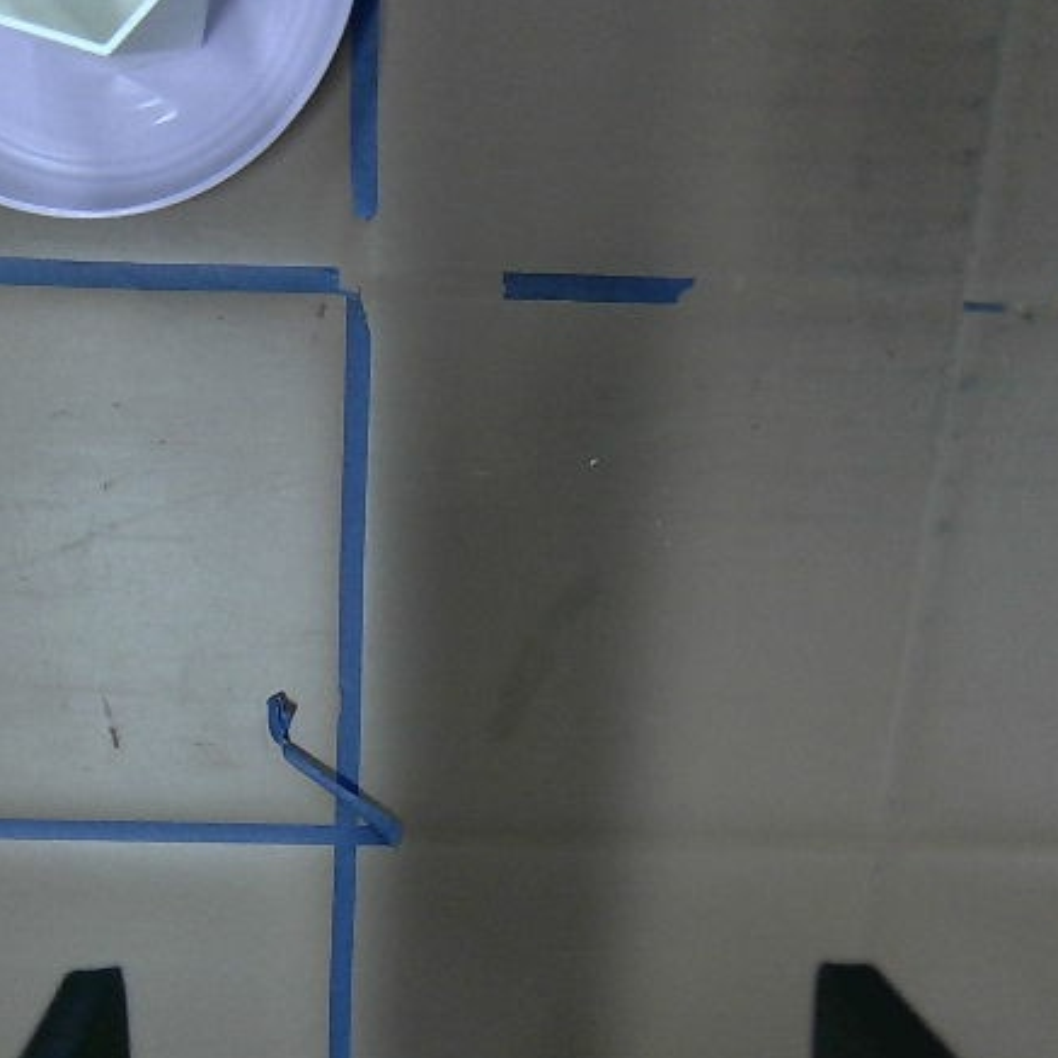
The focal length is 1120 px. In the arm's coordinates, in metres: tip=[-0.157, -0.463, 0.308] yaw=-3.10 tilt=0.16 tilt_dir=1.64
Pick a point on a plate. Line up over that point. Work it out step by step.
Plate: pixel (52, 129)
Spot straight below the gripper: (414, 514)
Offset right in the image ≈ -0.134 m
Offset up in the image ≈ 0.149 m
Image right, in the arm's axes = (cos(yaw), sin(yaw)) = (cos(-3.10), sin(-3.10)) = (-0.999, -0.042)
Image up, in the arm's axes = (-sin(yaw), cos(yaw)) = (0.042, -0.999)
Move = offset right × image right + offset up × image up = -0.134 × (-0.999, -0.042) + 0.149 × (0.042, -0.999) = (0.140, -0.143) m
New position = tip + move = (-0.157, -0.463) + (0.140, -0.143) = (-0.017, -0.606) m
Distance to move = √(0.140² + (-0.143)²) = 0.200 m
Already lined up (within 0.02 m)? 0.200 ≥ 0.02, so no
